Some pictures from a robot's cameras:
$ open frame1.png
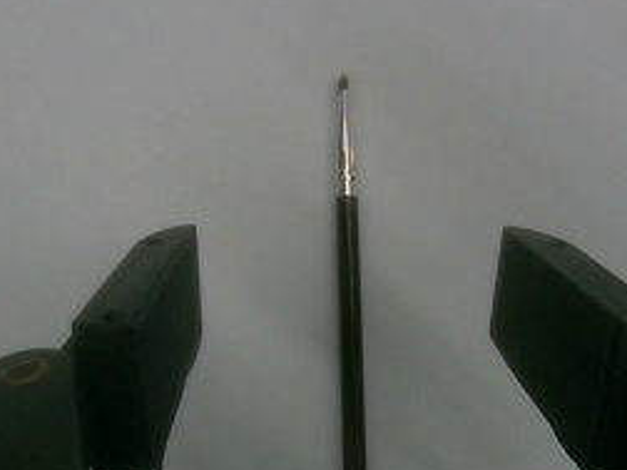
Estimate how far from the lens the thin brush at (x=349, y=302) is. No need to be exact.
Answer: The thin brush at (x=349, y=302) sits about 6 inches away.
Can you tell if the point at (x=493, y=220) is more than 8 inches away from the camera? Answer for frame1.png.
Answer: No.
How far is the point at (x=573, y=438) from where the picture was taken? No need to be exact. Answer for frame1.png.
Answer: The depth is 3 inches.
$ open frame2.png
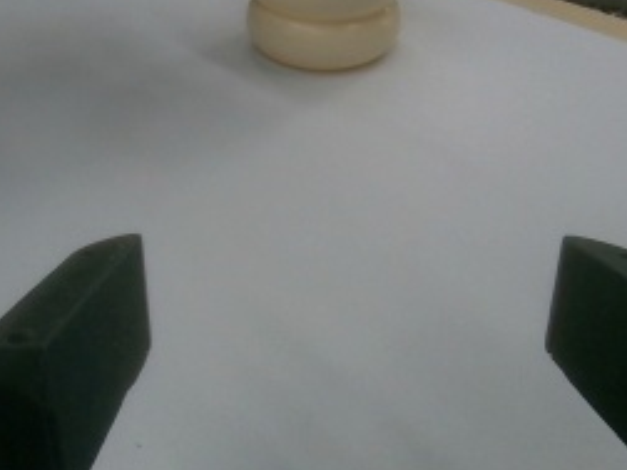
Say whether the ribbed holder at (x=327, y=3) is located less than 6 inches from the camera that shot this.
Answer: No.
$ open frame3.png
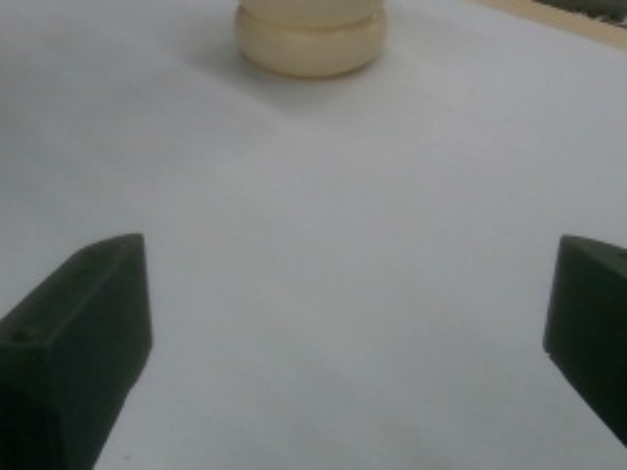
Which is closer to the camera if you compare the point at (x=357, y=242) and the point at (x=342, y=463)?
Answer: It's the point at (x=342, y=463).
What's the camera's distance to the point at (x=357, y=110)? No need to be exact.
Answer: Roughly 13 inches.
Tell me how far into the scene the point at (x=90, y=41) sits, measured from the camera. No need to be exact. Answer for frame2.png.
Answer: Estimated at 15 inches.
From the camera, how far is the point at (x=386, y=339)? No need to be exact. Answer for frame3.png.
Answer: It's roughly 8 inches from the lens.
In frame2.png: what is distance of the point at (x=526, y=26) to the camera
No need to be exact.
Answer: The depth is 16 inches.
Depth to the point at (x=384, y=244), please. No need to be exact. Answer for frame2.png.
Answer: 9 inches.
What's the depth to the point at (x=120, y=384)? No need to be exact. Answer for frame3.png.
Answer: Its depth is about 3 inches.
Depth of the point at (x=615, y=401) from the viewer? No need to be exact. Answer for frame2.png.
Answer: Roughly 4 inches from the viewpoint.
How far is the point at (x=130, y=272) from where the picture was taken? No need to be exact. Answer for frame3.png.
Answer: 4 inches, roughly.
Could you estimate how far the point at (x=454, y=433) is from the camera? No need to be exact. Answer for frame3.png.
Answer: The camera is 7 inches from the point at (x=454, y=433).
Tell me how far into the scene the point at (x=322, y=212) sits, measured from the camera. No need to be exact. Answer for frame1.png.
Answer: The camera is 6 inches from the point at (x=322, y=212).
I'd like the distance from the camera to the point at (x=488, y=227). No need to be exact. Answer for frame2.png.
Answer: About 10 inches from the camera.
